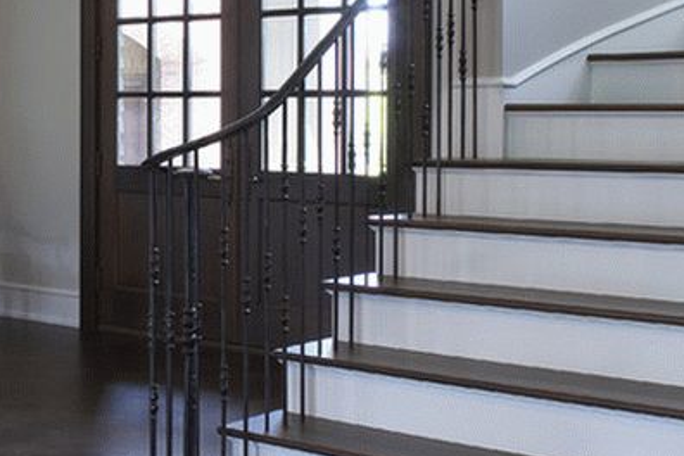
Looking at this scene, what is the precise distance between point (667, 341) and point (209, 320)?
3.72 metres

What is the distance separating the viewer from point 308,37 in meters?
6.61

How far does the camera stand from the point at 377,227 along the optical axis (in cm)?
446

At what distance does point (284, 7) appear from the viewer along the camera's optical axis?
670cm

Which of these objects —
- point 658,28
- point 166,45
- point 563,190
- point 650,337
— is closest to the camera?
point 650,337

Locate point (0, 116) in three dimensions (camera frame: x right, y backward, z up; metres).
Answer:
(-2.03, -7.98, 0.66)

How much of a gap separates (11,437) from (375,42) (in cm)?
243

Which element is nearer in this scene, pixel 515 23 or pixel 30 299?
pixel 515 23

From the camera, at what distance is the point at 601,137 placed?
191 inches

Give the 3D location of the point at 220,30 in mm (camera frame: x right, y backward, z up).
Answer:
(-618, -6940, 1009)

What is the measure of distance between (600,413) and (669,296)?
0.57m

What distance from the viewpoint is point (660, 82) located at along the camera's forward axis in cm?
530

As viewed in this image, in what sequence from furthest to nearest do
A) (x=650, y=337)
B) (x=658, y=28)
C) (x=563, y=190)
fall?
(x=658, y=28)
(x=563, y=190)
(x=650, y=337)

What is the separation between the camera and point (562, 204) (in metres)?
4.57

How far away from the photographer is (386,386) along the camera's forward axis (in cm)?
391

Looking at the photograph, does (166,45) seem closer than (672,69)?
No

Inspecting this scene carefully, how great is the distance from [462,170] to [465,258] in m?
0.47

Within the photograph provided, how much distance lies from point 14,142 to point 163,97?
3.95 feet

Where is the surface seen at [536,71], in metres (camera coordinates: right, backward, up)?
(0.70, -5.10, 0.57)

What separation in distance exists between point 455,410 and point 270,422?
0.54 m

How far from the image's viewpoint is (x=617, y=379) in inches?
150

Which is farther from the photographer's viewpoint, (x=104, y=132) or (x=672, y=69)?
(x=104, y=132)

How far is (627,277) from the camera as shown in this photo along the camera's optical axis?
4.07 meters
